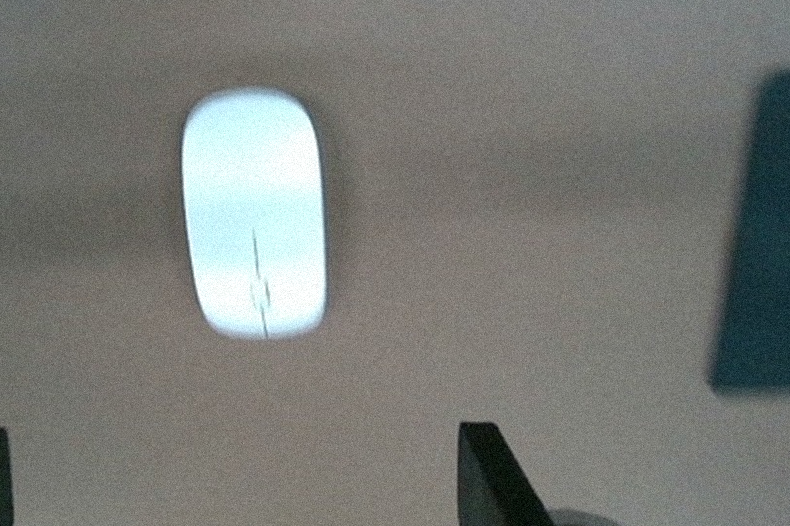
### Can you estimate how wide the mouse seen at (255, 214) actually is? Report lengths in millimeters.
59 millimeters.

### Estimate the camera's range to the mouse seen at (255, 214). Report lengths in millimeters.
323 millimeters.

